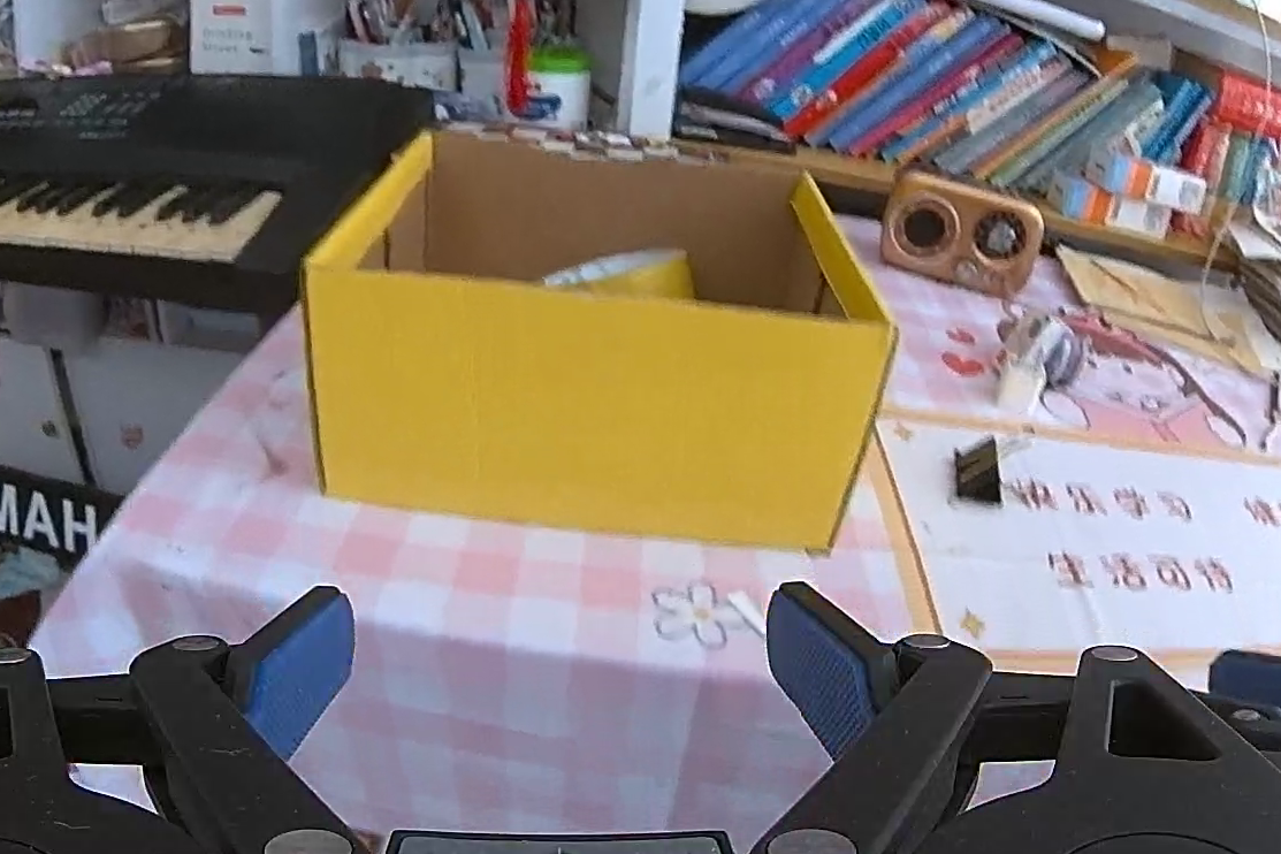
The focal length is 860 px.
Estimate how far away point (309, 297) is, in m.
0.334
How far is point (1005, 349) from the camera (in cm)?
54.7
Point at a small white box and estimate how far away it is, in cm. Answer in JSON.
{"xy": [230, 15], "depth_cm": 88.5}
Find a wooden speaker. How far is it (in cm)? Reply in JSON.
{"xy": [960, 233], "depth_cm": 65.5}
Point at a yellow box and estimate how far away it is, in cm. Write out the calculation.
Position in the image: (467, 389)
Opposite edges: (305, 305), (888, 373)
Apparent span = √((888 - 305)² + (373 - 305)²) = 587 px
Real span ≈ 23.7 cm
Distance = focal length × real span / apparent span = 860 × 23.7 / 587 = 34.7 cm
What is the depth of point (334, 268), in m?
0.328
